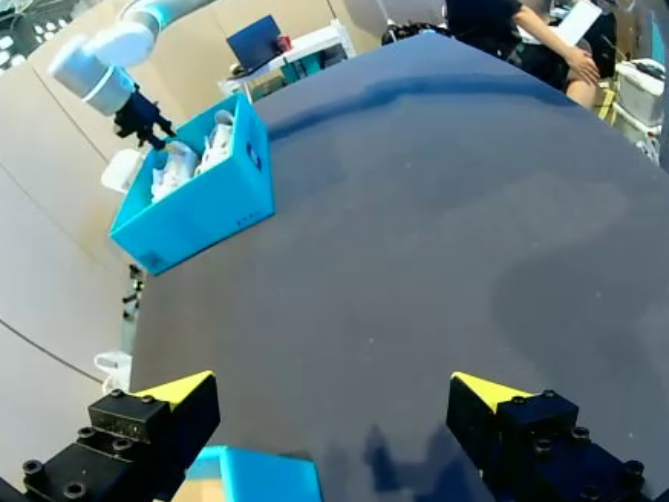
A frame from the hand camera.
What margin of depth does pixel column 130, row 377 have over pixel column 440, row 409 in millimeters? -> 181 millimeters
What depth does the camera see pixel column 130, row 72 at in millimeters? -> 1958 millimeters
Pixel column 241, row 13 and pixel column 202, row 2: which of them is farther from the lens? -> pixel column 241, row 13
